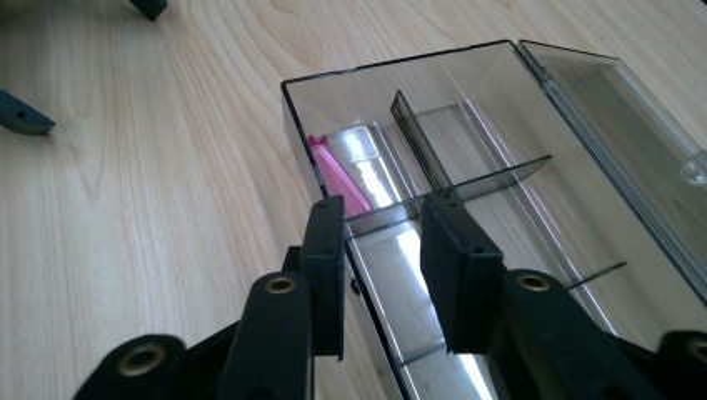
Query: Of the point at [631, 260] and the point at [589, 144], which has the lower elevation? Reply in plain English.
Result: Of the point at [631, 260] and the point at [589, 144], the point at [631, 260] is lower.
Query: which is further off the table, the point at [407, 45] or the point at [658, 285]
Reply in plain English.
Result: The one that's higher is the point at [658, 285].
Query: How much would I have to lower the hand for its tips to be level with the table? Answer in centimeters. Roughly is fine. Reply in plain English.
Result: The fingertips are 7 centimeters off the table.
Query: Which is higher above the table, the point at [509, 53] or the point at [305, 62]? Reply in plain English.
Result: The one that's higher is the point at [509, 53].
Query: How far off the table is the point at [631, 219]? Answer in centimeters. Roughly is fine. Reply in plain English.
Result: The point at [631, 219] is 4 centimeters above the table.
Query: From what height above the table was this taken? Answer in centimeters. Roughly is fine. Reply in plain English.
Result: The camera is 17 centimeters above the table.
